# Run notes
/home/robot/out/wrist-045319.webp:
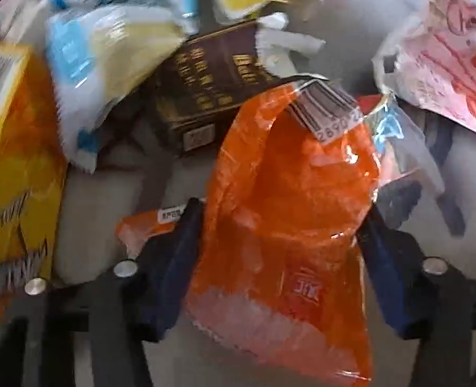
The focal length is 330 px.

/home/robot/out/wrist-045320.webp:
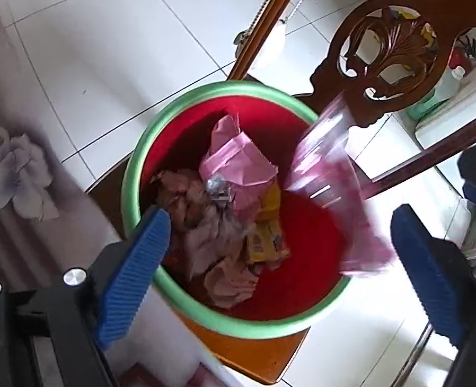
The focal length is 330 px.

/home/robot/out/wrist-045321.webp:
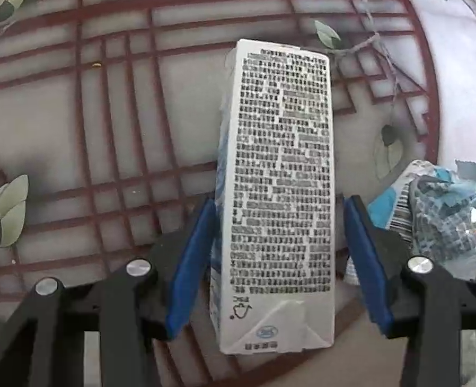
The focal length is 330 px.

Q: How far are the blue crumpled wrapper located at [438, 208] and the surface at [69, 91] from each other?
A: Approximately 0.190 meters.
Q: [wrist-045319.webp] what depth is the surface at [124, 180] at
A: Approximately 0.150 meters.
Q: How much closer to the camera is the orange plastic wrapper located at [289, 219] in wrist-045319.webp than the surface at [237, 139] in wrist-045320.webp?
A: 0.233 meters.
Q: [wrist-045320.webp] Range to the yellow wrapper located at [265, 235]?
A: Approximately 0.446 meters.
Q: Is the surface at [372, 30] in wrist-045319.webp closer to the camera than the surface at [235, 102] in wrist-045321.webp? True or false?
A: False.
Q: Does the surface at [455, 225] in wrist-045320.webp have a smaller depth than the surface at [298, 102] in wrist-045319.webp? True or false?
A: False.
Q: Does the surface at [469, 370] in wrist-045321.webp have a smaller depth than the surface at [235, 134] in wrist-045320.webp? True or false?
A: True.
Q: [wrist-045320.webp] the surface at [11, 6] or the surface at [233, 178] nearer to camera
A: The surface at [233, 178].
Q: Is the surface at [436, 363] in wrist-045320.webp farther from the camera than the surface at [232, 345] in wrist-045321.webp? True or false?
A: True.
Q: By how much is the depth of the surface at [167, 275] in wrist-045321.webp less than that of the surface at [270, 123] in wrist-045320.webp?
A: 0.286 meters.
